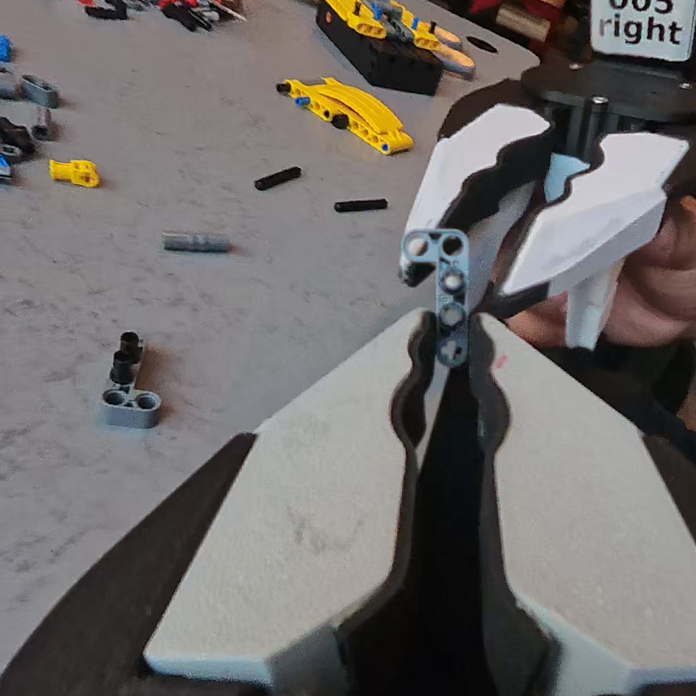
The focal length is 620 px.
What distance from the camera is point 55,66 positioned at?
1.104 ft

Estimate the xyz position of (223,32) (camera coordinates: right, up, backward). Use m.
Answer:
(-0.075, 0.206, -0.439)

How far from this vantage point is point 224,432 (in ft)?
0.637

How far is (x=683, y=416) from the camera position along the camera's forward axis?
1397mm

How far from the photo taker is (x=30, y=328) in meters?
0.207

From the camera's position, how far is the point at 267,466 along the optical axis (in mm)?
91

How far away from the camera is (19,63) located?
1.075 feet

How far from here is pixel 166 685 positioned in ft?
0.214

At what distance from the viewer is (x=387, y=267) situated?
28.5 centimetres

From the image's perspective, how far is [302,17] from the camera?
0.518 metres
